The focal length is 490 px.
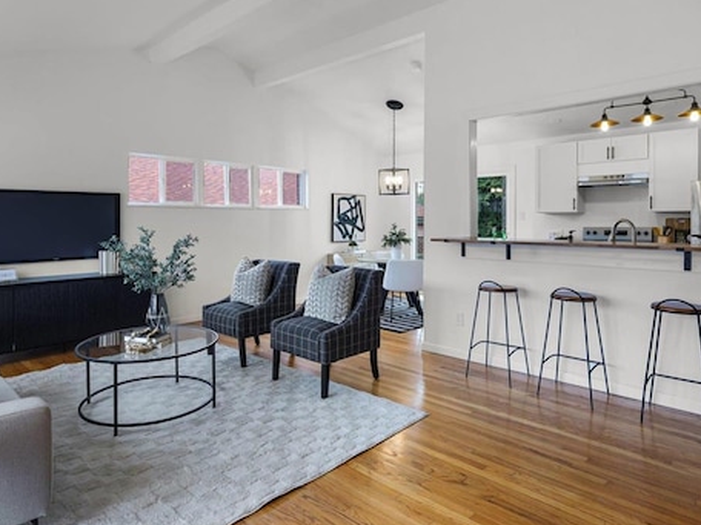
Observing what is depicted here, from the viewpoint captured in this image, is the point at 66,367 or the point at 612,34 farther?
the point at 66,367

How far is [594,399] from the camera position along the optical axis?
362 cm

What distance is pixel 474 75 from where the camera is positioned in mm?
4338

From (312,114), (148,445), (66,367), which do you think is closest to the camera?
(148,445)

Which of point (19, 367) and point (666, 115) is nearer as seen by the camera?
point (19, 367)

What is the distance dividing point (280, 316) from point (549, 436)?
2.49m

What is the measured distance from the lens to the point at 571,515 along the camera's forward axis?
2247 millimetres

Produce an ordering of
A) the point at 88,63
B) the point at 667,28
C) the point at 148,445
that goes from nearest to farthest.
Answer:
the point at 148,445 < the point at 667,28 < the point at 88,63

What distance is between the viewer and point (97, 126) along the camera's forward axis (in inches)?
205

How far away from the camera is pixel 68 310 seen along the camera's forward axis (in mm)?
4711

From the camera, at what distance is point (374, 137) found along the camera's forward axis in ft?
27.5

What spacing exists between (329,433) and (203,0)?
3.78 m

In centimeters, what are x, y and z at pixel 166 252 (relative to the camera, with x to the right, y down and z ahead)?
(-223, -13, 585)

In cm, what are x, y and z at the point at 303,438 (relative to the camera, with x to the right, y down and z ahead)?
(-28, 104, 292)

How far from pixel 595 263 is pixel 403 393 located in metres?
1.77

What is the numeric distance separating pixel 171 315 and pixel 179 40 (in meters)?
3.16

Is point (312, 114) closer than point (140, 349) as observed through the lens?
No

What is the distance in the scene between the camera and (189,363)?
440 cm

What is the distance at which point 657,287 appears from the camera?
352cm

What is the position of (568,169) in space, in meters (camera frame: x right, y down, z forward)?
(2.86, -1.23, 6.50)

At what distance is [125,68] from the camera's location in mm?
5372

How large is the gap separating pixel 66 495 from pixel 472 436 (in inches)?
85.8

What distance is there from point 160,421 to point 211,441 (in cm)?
37
